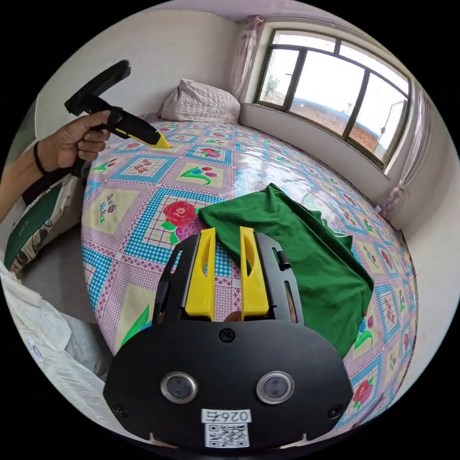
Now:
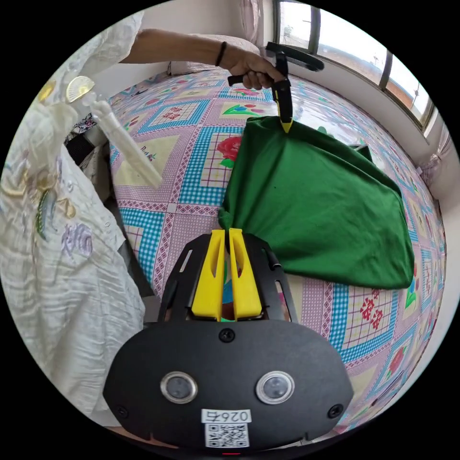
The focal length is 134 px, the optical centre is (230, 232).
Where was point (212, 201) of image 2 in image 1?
[147, 256]
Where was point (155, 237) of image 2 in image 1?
[103, 277]
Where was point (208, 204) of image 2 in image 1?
[144, 258]
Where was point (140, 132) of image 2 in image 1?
[112, 178]
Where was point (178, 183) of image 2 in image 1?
[127, 236]
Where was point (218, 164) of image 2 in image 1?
[159, 225]
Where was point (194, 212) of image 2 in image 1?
[133, 264]
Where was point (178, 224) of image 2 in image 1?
[120, 270]
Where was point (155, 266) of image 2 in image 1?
[99, 299]
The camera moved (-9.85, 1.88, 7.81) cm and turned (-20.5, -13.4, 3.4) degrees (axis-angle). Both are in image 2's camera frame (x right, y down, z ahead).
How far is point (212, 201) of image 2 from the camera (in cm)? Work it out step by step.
Match in image 1: (147, 256)
Lens distortion: too large to triangulate
Estimated depth ≈ 27.3 cm
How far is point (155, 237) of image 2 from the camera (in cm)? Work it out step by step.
Match in image 1: (103, 277)
Lens distortion: too large to triangulate
Estimated depth ≈ 25.9 cm
